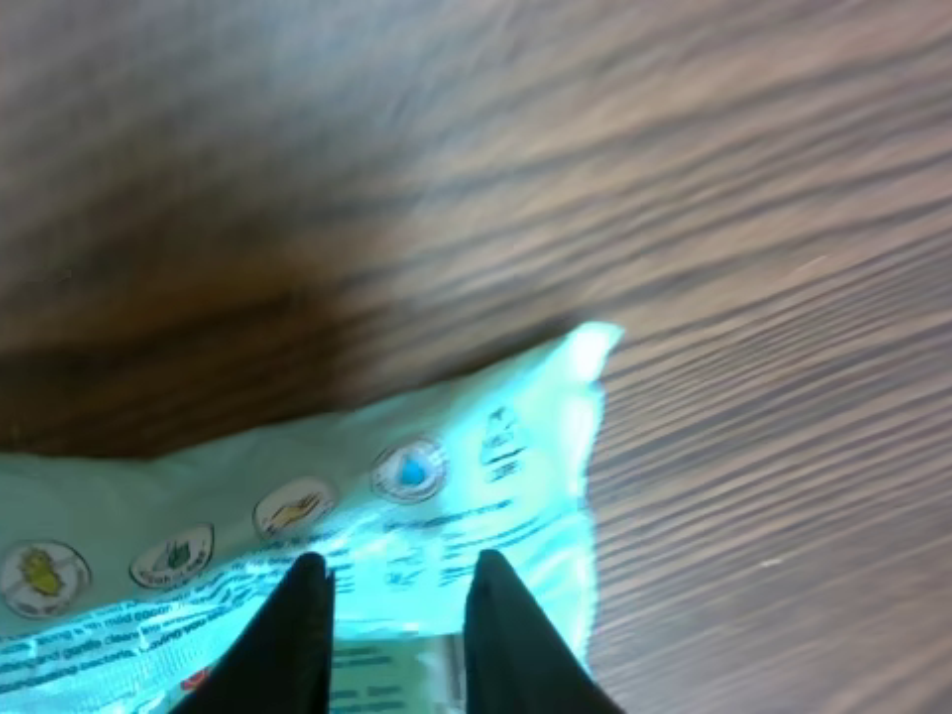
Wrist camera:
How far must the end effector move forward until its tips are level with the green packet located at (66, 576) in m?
0.015 meters
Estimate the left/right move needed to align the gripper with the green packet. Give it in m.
Left by 0.057 meters
